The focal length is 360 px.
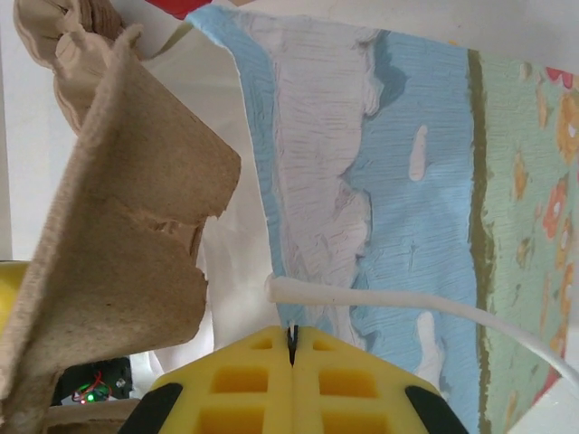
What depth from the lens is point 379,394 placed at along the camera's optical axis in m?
0.062

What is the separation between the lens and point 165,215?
92 millimetres

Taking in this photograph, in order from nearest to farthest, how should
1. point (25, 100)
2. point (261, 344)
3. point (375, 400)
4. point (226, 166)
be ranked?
point (375, 400), point (261, 344), point (226, 166), point (25, 100)

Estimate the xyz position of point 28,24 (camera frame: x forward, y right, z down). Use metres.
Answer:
(0.435, -0.320, -0.237)

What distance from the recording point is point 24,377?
0.225ft

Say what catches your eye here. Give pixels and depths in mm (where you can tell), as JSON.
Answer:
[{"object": "printed paper bag", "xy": [407, 173]}, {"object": "carrier", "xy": [118, 227], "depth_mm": 78}]

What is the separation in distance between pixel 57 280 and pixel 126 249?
0.017 meters

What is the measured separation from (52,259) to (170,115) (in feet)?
0.150

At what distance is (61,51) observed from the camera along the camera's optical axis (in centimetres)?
41.0

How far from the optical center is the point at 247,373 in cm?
7.2

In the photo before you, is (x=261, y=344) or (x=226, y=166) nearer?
(x=261, y=344)

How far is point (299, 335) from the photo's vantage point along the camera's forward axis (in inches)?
3.28

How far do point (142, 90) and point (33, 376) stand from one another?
0.210ft

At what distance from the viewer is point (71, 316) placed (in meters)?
0.069

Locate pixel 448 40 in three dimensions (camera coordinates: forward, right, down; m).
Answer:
(0.314, 0.143, -0.157)

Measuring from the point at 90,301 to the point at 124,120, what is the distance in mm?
39

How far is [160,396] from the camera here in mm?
60

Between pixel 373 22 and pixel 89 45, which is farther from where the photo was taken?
pixel 89 45
